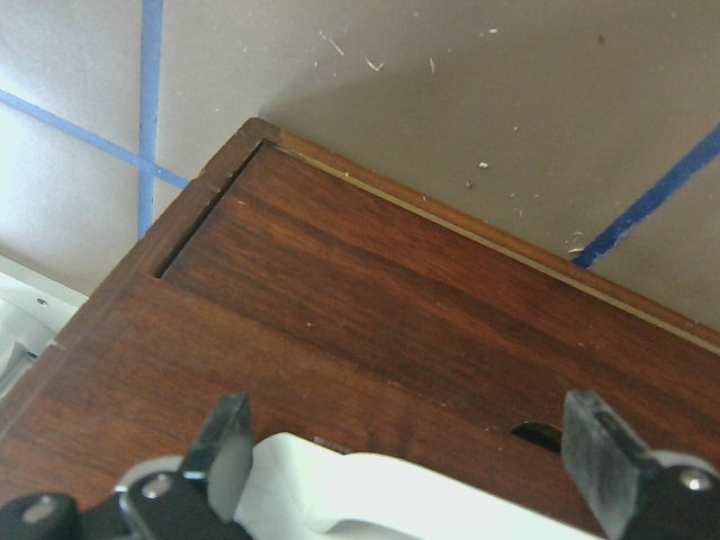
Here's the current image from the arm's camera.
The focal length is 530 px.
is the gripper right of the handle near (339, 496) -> Yes.
